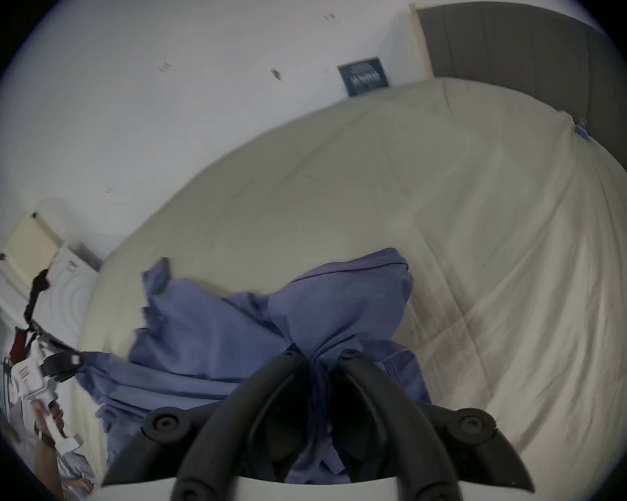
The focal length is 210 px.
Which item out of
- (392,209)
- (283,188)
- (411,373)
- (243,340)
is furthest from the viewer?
(283,188)

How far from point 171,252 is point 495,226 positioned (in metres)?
0.517

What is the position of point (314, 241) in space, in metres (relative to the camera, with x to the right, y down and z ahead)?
(0.001, -0.010, 0.218)

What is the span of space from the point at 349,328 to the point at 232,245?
220mm

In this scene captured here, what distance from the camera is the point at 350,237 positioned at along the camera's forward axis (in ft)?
0.655

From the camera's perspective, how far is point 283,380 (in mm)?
69

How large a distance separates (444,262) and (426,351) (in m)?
0.072

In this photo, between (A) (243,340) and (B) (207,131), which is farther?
(B) (207,131)

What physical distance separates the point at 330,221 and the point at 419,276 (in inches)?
4.48

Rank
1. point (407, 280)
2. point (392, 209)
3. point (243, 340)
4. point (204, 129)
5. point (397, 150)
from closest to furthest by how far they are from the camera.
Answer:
point (407, 280), point (243, 340), point (392, 209), point (397, 150), point (204, 129)

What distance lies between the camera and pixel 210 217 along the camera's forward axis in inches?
14.77

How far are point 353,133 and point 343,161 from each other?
0.111 meters

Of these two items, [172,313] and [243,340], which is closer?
[243,340]

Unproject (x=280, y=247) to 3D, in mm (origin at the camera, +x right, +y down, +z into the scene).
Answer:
(-37, -4, 233)

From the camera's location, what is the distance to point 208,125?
62.5 cm

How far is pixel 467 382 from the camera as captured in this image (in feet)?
0.293

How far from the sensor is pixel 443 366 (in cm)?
10.4

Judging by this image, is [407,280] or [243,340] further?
[243,340]

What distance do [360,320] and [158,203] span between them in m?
1.045

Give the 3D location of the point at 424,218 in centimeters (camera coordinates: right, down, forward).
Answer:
(10.5, -3.1, 17.5)

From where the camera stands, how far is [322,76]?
58.2 centimetres

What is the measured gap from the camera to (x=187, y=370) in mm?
175

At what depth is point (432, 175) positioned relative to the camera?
201 mm
